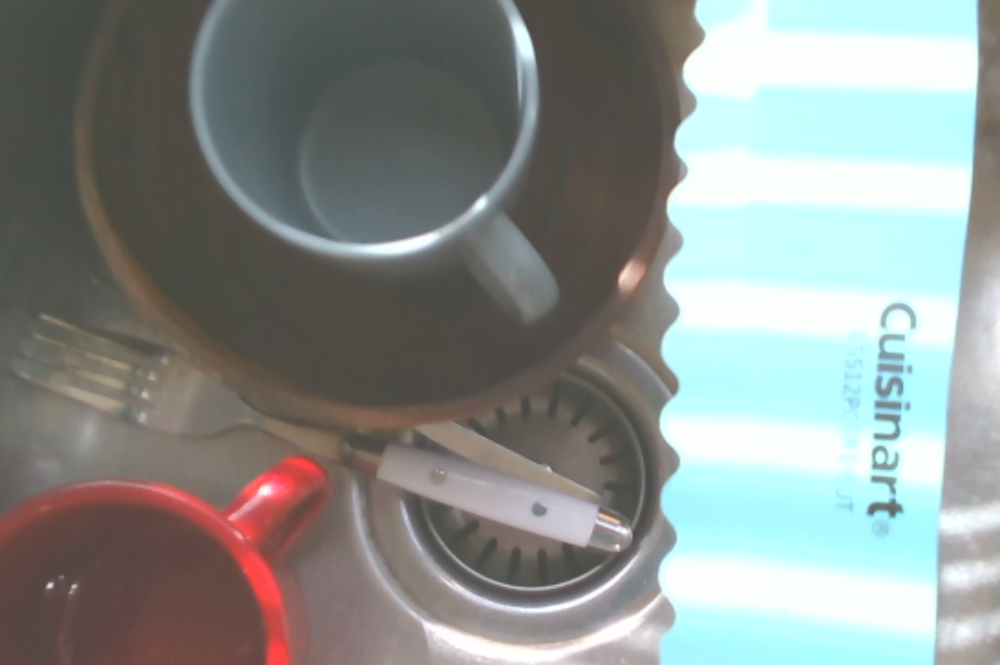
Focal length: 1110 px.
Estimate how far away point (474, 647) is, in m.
0.369
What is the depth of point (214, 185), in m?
0.366
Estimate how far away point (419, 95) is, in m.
0.371
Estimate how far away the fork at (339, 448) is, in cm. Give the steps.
Real size ≈ 21.4 cm
Opposite edges: (20, 342), (627, 544)
Size in the image = √((627 - 20)² + (544 - 342)²) = 640 px
Depth = focal length · real size / size in the image = 1110 · 21.4 / 640 = 37.1 cm
